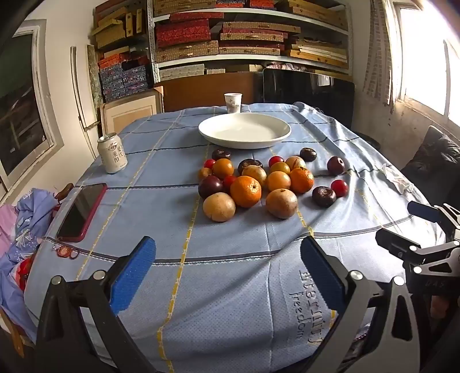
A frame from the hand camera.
<question>What distance separates the tan fruit at <219, 207> from the orange at <245, 189>? Round it.</question>
<answer>Just about 4 cm.</answer>
<question>Ignore everything else; how wide is the tan fruit at <219, 207>? Round it.</question>
<answer>About 4 cm, judging by the image.</answer>
<question>Out of the orange at <245, 189> and the paper cup at <232, 99>, which is closer in?</question>
<answer>The orange sits closer.</answer>
<question>What's the grasp width for the orange at <245, 189>? Round it.</question>
<answer>4 cm or so.</answer>
